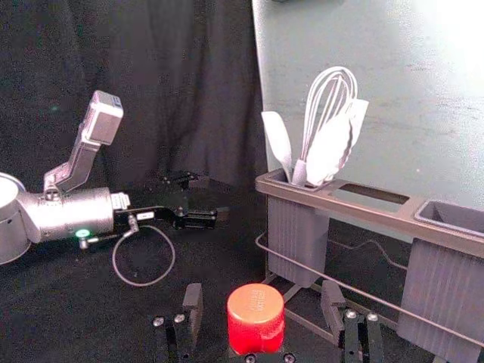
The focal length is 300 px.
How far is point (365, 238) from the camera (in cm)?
51.4
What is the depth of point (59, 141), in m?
0.713
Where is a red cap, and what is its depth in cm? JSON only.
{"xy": [255, 304], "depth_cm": 15.2}
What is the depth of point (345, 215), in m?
0.268
